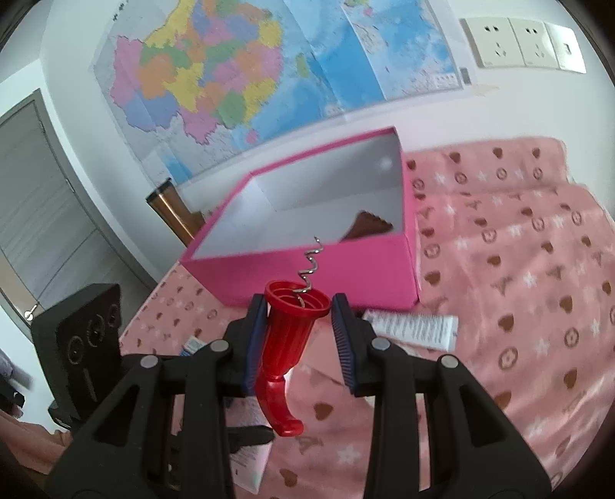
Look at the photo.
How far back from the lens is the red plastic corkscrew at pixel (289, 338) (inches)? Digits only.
4
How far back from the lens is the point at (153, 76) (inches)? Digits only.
16
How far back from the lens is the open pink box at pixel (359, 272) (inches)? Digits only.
7
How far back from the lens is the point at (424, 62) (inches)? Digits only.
9
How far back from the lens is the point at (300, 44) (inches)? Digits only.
11
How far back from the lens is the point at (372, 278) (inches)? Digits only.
8
